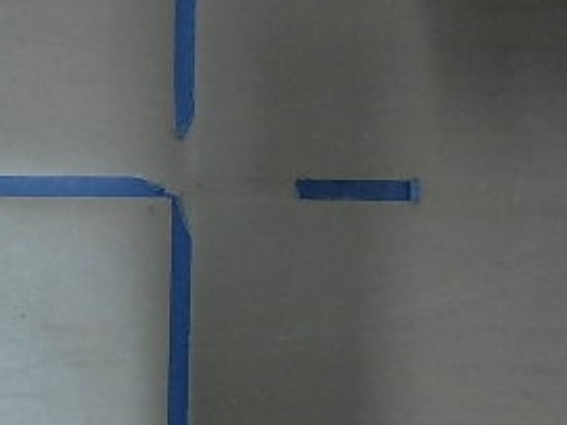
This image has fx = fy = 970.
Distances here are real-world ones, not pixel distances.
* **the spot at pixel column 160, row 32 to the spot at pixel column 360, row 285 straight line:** 6.3 inches.
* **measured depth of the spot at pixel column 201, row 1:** 18.4 inches.
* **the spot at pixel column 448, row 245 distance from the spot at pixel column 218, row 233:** 4.5 inches.
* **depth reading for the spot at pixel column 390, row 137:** 19.2 inches.
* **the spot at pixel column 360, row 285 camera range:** 19.4 inches.
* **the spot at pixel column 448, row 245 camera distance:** 19.6 inches.
